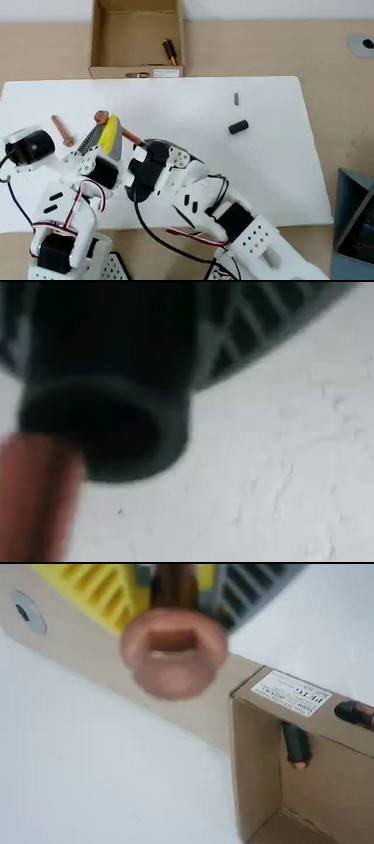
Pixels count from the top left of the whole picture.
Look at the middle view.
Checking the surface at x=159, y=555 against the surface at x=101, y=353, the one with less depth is the surface at x=101, y=353.
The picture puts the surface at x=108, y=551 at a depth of 9.3 inches.
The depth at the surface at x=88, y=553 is 9.3 inches.
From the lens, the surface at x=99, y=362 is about 2.8 inches away.
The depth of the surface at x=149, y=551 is 9.3 inches.
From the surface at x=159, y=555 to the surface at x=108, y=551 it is 1.0 inches.
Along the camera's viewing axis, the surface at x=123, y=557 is 9.3 inches out.
